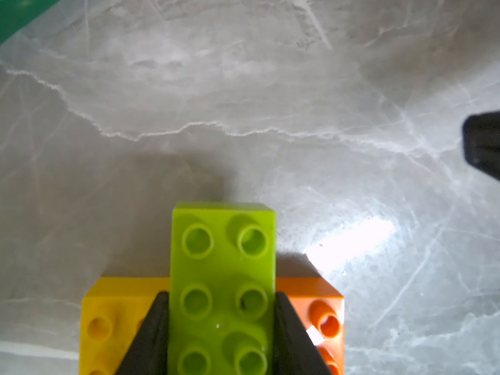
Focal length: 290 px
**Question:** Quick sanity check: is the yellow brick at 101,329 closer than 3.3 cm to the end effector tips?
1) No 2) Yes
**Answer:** 1

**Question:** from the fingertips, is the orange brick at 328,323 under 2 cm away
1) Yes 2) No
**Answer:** 2

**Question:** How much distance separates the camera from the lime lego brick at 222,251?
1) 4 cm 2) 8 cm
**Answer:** 2

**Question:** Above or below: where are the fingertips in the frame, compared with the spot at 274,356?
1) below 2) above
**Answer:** 2

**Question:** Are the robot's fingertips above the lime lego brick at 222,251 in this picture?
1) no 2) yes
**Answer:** 1

